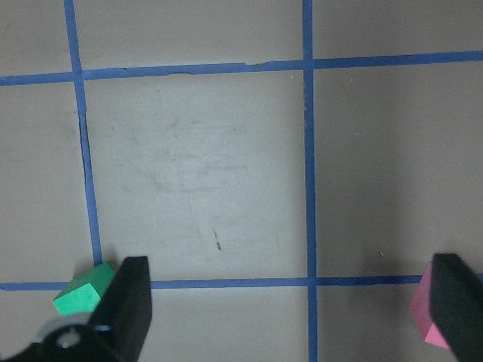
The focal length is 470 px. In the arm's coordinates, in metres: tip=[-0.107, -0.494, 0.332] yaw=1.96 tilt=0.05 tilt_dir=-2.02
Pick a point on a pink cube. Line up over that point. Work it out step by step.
Pink cube: at (420, 305)
Going straight down, the gripper lands at: (284, 131)
Error right in the picture ≈ 0.143 m
Error up in the picture ≈ -0.186 m
Picture right, in the arm's axes = (cos(yaw), sin(yaw)) = (cos(1.96), sin(1.96)) = (-0.379, 0.925)
Picture up, in the arm's axes = (-sin(yaw), cos(yaw)) = (-0.925, -0.379)
Move = error right × picture right + error up × picture up = 0.143 × (-0.379, 0.925) + (-0.186) × (-0.925, -0.379) = (0.118, 0.203) m
Target = tip + move = (-0.107, -0.494) + (0.118, 0.203) = (0.011, -0.291) m
Length of the move = √(0.118² + 0.203²) = 0.235 m
Lined up before the move (within 0.02 m)? 0.235 ≥ 0.02, so no
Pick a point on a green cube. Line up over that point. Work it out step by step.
Green cube: at (83, 293)
Going straight down, the gripper lands at: (284, 131)
Error right in the picture ≈ -0.214 m
Error up in the picture ≈ -0.166 m
Picture right, in the arm's axes = (cos(yaw), sin(yaw)) = (cos(1.96), sin(1.96)) = (-0.379, 0.925)
Picture up, in the arm's axes = (-sin(yaw), cos(yaw)) = (-0.925, -0.379)
Move = error right × picture right + error up × picture up = -0.214 × (-0.379, 0.925) + (-0.166) × (-0.925, -0.379) = (0.235, -0.135) m
Target = tip + move = (-0.107, -0.494) + (0.235, -0.135) = (0.128, -0.629) m
Length of the move = √(0.235² + (-0.135)²) = 0.271 m
Lined up before the move (within 0.02 m)? 0.271 ≥ 0.02, so no
